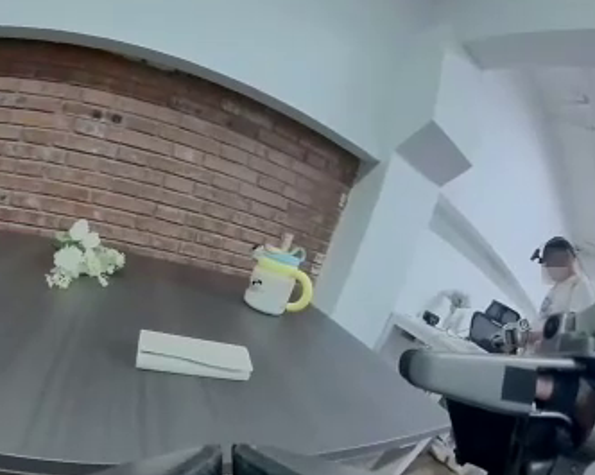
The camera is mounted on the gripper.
range to the spot at [198, 377] = 0.301 m
range delta the red brick wall seen at [97, 165] minus the spot at [314, 334] = 0.130 m
camera range to the spot at [230, 233] = 1.106 m
the spot at [156, 219] camera depth = 0.939 m
straight-line distance the red brick wall seen at [97, 165] to the spot at [156, 219] = 0.290 m
